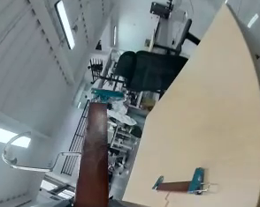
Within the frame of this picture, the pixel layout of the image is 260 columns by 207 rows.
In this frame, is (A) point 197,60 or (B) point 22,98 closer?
(A) point 197,60

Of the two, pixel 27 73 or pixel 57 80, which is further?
pixel 57 80

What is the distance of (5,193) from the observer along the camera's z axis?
1.605 meters

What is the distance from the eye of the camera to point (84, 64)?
434.9cm

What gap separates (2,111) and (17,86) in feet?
1.753

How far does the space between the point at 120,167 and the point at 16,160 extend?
3.444m

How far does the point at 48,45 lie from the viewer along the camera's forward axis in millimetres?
2594

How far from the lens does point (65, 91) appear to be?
390.7 cm

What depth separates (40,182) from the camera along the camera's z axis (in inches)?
105.61

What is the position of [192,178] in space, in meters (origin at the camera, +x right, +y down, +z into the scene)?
(0.167, 0.175, 0.304)

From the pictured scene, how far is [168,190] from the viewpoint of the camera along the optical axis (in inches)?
14.54

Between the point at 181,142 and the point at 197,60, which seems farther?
the point at 197,60

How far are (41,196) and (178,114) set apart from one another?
14.867 ft

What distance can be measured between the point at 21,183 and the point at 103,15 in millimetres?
6384

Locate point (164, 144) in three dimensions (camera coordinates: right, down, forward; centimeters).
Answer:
(16.1, 17.9, 61.0)

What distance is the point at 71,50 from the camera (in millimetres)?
3605

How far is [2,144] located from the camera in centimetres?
158.4

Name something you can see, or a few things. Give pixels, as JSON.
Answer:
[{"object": "brown wooden clothes hanger", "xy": [90, 179]}]
